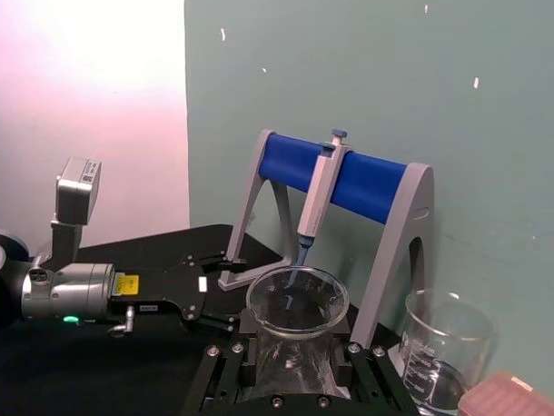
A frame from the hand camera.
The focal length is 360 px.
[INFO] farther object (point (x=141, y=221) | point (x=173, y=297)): point (x=141, y=221)
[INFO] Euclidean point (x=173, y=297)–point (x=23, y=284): 0.137 m
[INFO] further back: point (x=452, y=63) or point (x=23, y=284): point (x=452, y=63)
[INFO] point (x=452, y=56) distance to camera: 0.409 m
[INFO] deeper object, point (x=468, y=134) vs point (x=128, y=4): point (x=128, y=4)
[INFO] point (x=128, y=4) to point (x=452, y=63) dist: 0.817 m
